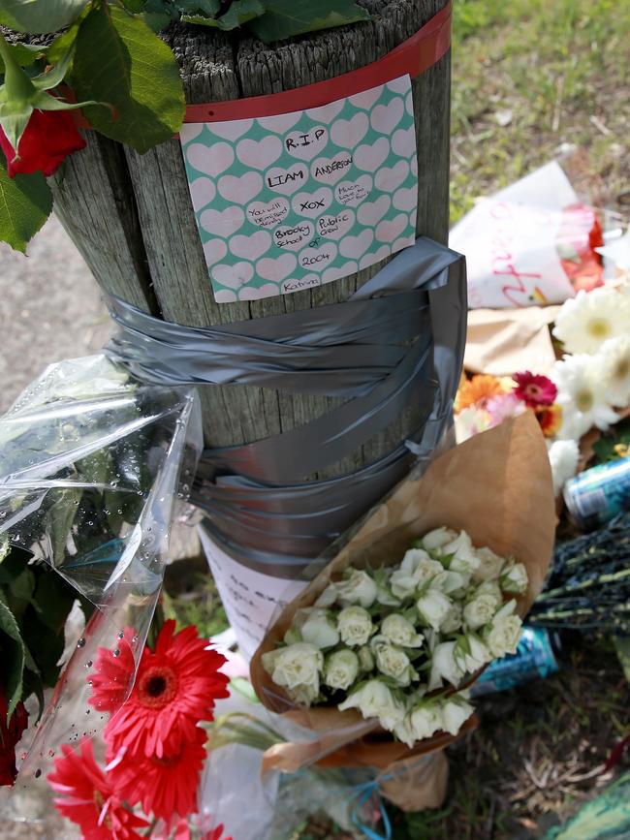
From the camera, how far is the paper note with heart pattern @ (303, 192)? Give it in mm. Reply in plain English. 829 millimeters from the camera.
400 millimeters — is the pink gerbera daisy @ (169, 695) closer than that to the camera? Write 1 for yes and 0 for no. 0
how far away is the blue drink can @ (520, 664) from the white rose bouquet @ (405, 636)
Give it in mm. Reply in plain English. The distance is about 341 millimeters.
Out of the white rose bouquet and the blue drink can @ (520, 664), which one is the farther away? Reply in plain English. The blue drink can.
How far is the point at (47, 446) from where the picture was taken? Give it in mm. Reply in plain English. That's 928 millimeters.
